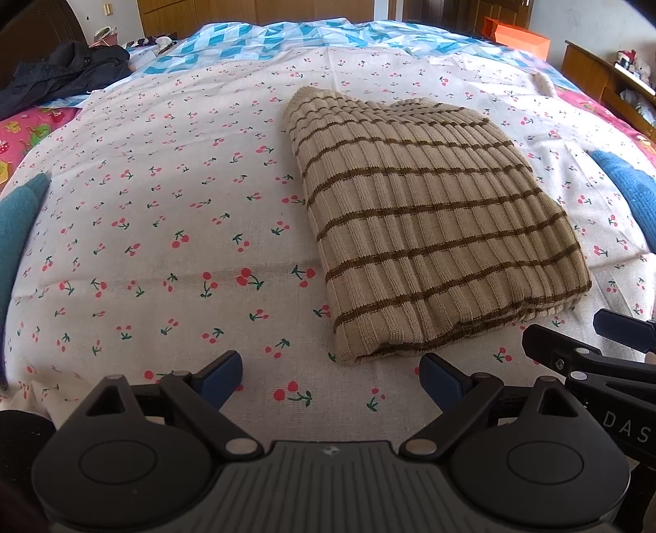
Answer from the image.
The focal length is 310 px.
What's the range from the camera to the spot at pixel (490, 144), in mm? About 201 millimeters from the camera.
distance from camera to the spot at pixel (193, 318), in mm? The spot at pixel (193, 318) sits about 175 millimeters away.
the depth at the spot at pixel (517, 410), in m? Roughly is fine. 0.08 meters or so.
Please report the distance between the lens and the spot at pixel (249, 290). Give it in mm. About 186 millimeters from the camera.
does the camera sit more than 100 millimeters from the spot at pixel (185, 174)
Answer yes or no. yes
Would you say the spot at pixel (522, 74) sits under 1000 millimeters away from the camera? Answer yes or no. yes
